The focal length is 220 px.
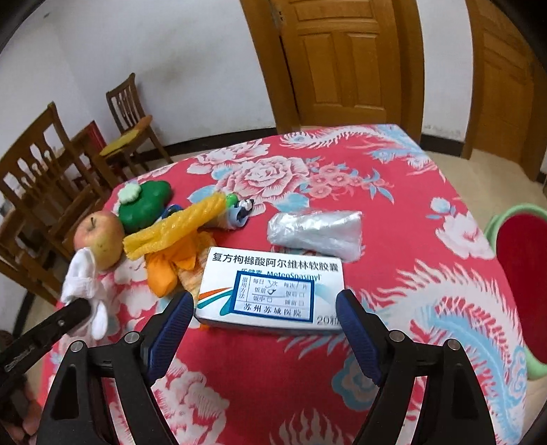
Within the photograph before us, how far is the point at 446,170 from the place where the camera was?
0.977 m

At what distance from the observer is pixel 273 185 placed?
0.243 m

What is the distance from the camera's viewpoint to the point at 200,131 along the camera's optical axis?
1573 millimetres

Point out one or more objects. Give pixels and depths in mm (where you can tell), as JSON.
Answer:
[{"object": "white-and-blue cardboard medicine box", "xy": [271, 293], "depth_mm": 120}, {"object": "red green-rimmed bin", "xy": [523, 275]}]

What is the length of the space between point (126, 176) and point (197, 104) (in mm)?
1115

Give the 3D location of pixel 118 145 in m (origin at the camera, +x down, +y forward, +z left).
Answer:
(-0.594, 1.236, 1.148)

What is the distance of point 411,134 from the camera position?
1.100 meters

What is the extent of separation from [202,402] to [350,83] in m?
1.648

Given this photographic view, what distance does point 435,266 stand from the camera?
0.132m

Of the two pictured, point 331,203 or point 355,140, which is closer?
point 331,203

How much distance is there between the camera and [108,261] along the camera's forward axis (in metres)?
0.195

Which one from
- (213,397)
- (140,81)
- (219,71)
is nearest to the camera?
(213,397)

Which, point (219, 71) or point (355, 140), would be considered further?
point (219, 71)

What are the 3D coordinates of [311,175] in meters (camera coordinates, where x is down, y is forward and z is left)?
(-0.053, 0.240, -0.043)

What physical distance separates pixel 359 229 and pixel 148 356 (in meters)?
0.145

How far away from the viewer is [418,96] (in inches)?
35.28

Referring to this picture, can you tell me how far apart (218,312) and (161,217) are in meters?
0.188

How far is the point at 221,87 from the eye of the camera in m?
1.242
